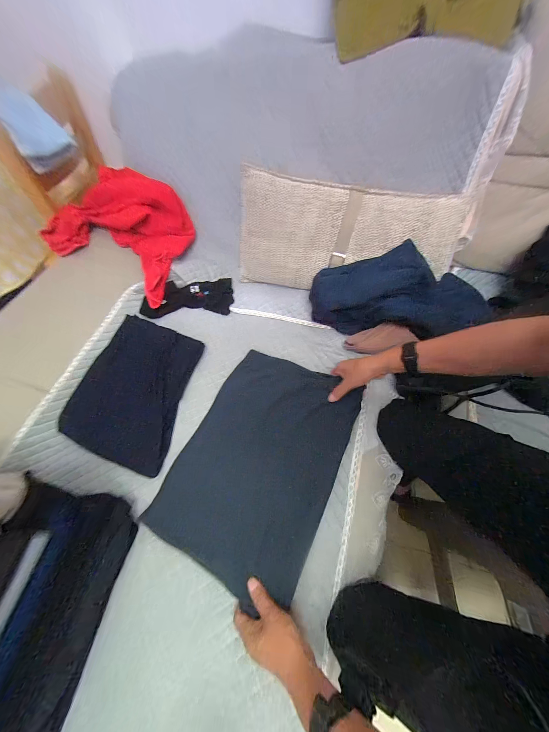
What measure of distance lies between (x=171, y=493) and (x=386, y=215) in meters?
0.862

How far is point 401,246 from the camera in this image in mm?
645

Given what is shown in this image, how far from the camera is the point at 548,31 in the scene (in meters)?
0.503

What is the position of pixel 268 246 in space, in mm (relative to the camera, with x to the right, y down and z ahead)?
(-18, -363, 724)

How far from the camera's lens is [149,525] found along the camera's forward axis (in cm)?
49.7

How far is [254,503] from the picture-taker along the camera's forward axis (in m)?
0.487

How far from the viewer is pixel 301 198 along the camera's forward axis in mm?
654

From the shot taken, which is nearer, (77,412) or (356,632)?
(356,632)

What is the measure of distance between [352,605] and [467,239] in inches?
37.59

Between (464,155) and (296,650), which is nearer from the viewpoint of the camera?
(296,650)

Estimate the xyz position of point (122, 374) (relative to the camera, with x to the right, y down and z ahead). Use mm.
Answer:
(-399, 22, 627)

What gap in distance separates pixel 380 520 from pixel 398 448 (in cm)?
15.2

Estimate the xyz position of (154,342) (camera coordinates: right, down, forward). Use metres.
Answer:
(-0.336, -0.064, 0.666)

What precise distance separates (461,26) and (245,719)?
1.612m

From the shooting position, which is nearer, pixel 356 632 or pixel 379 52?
pixel 356 632

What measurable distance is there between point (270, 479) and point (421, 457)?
331mm

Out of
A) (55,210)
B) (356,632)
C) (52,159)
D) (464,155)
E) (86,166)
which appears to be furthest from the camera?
(86,166)

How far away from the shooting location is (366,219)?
2.111 feet

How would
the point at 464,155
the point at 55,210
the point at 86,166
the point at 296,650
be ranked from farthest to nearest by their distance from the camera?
the point at 86,166, the point at 55,210, the point at 464,155, the point at 296,650

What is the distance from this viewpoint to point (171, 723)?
37.8 centimetres

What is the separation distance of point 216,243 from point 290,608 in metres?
0.974

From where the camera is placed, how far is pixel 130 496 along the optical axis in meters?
0.528

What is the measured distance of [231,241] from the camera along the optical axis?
82.1 cm
